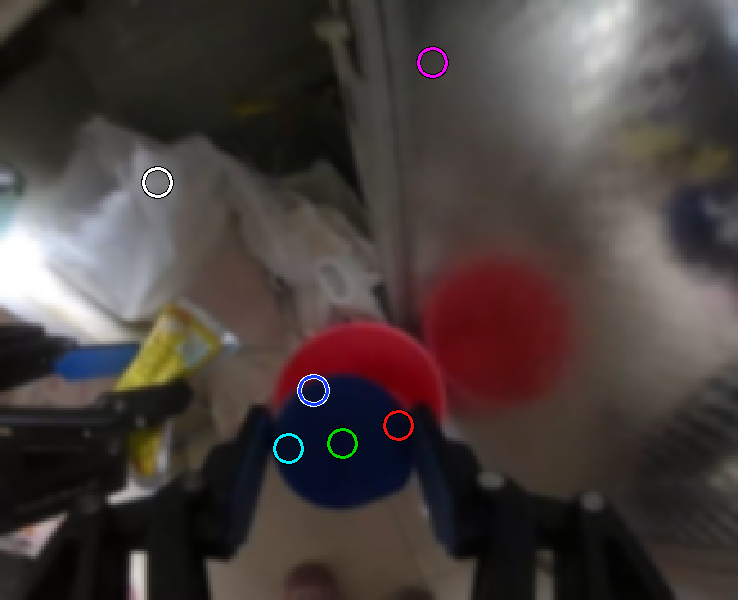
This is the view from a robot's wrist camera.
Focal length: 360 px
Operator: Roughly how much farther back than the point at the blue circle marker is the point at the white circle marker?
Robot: 11.5 centimetres
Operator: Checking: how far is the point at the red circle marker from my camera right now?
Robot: 10.4 centimetres
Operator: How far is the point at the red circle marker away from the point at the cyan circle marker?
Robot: 3.5 centimetres
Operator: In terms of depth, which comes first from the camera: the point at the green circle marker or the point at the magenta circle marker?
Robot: the point at the green circle marker
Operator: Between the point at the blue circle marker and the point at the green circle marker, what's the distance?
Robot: 1.9 centimetres
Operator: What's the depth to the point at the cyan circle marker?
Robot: 9.9 centimetres
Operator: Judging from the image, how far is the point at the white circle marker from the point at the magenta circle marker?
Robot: 20.6 centimetres
